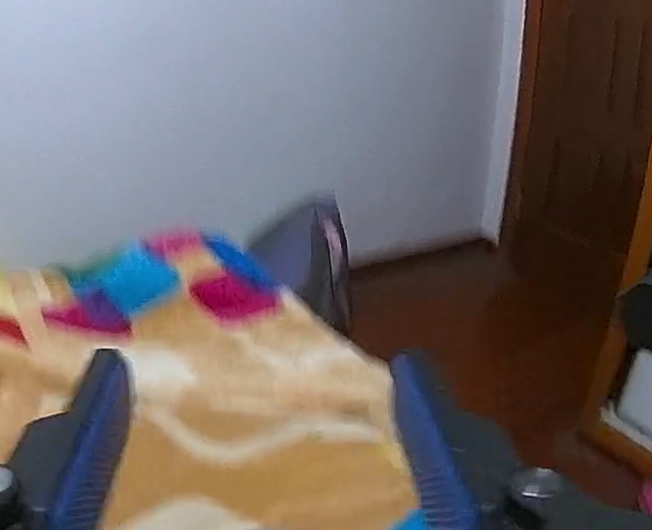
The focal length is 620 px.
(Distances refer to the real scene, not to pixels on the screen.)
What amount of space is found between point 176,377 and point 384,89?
1.439 m

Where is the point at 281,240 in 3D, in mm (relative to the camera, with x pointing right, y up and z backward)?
(-121, 67, -1681)

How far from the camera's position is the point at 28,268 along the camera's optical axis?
58.36 inches

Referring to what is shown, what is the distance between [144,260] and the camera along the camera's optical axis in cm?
88.6

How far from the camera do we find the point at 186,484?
44.4cm

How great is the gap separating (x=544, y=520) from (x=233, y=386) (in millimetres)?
666

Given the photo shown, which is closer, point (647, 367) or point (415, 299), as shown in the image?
point (647, 367)

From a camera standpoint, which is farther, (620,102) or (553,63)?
(553,63)

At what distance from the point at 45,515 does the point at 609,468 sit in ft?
4.948

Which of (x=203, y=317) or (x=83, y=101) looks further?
(x=83, y=101)

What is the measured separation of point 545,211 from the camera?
2.178 m

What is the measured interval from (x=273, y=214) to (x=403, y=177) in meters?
0.522

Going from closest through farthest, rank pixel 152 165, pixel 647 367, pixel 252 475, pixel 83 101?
pixel 252 475 → pixel 647 367 → pixel 83 101 → pixel 152 165

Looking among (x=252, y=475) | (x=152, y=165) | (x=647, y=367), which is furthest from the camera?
(x=152, y=165)

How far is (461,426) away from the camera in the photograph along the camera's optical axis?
0.104m

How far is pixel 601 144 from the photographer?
6.236ft

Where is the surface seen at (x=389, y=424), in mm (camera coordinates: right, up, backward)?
(76, -188, -702)

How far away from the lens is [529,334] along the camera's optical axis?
1.923 m

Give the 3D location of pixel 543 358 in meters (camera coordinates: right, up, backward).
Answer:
(0.671, -0.293, -1.793)

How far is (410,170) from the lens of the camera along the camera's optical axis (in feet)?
6.967

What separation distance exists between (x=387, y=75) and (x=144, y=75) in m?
0.809

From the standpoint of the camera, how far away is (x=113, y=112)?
4.787 feet

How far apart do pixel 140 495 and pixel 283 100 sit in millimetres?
1461
